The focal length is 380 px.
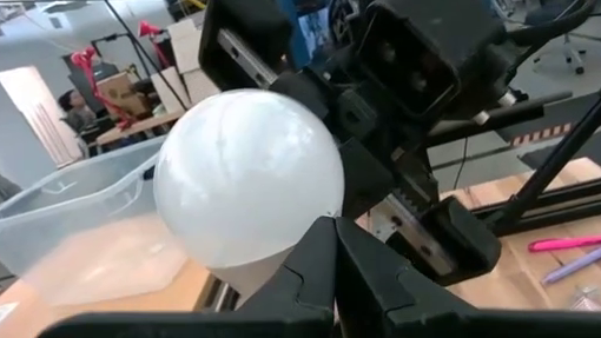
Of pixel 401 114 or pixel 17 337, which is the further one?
pixel 17 337

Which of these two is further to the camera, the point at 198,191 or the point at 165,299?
the point at 165,299

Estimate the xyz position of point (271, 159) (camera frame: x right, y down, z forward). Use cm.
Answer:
(-0.9, -0.3, 12.3)

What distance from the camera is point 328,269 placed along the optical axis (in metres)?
0.073

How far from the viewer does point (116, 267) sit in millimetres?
835

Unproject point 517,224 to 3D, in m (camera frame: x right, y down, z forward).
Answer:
(0.372, 0.095, 0.645)

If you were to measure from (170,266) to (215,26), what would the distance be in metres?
0.751

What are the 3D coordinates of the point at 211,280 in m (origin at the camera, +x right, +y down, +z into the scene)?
(-0.196, 0.247, 0.841)

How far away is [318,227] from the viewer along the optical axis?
95mm

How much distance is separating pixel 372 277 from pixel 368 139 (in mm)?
136

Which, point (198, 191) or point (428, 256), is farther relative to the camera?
point (428, 256)

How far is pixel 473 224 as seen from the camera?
192 millimetres

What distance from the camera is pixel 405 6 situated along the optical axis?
0.533 ft

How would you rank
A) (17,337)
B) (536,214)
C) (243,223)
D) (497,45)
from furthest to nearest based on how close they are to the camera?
(17,337) → (536,214) → (497,45) → (243,223)

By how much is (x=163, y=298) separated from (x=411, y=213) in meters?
0.747

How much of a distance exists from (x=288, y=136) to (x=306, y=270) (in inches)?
2.50

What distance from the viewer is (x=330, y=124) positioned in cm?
20.2

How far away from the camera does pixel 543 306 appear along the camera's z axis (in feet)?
1.661

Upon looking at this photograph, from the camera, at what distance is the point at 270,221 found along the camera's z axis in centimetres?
12.1

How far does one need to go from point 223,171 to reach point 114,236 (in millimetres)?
774

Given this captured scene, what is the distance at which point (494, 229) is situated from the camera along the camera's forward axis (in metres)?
0.648

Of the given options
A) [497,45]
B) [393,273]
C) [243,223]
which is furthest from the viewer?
[497,45]

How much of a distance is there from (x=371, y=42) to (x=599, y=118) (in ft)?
1.848
